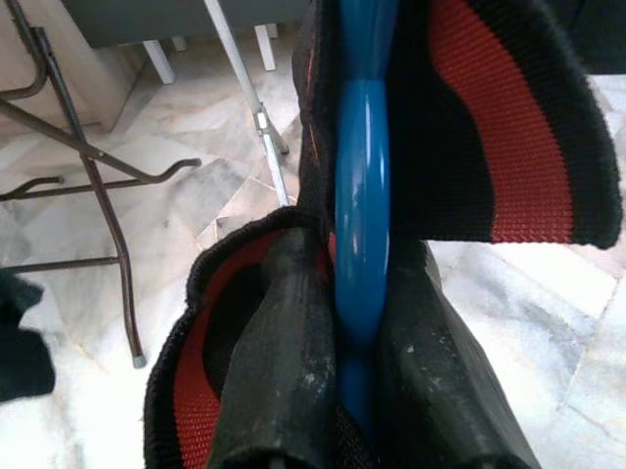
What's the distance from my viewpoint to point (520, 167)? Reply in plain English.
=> Relative to the camera, point (520, 167) sits at a depth of 6.3 centimetres.
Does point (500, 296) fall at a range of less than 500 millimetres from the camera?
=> No
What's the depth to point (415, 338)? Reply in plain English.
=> Point (415, 338) lies at roughly 5.9 centimetres from the camera.
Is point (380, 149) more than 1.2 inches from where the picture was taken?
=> Yes
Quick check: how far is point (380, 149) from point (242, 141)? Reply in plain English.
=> Going straight from point (380, 149) to point (242, 141) covers 120.6 centimetres.
